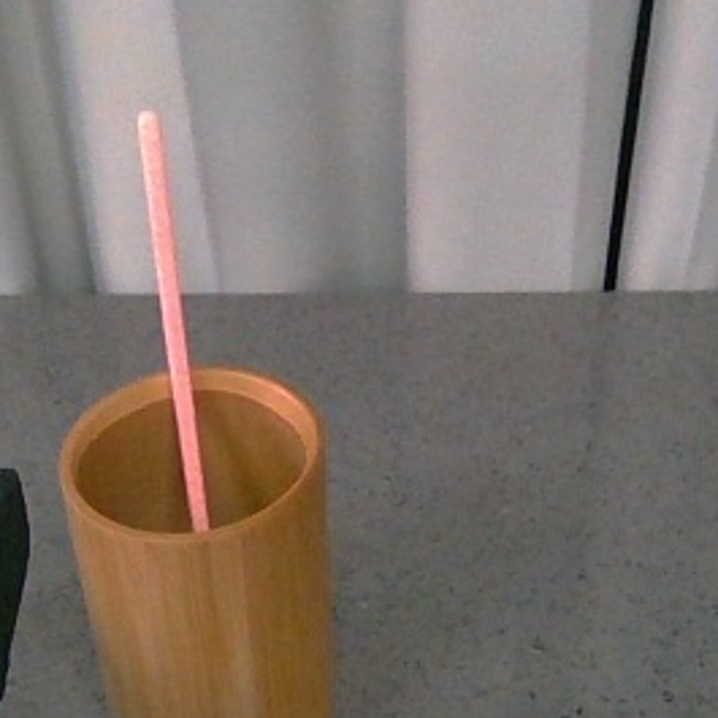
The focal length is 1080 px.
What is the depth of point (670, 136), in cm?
60.7
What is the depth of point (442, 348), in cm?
60.2
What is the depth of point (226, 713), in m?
0.34
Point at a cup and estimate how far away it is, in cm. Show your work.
Position in the image: (209, 619)
Edge pixels: (84, 593), (328, 583)
Apparent span = √((328 − 84)² + (593 − 583)²) = 244 px
Real span ≈ 7.5 cm
Depth = focal length × real span / apparent span = 1080 × 7.5 / 244 = 33.2 cm
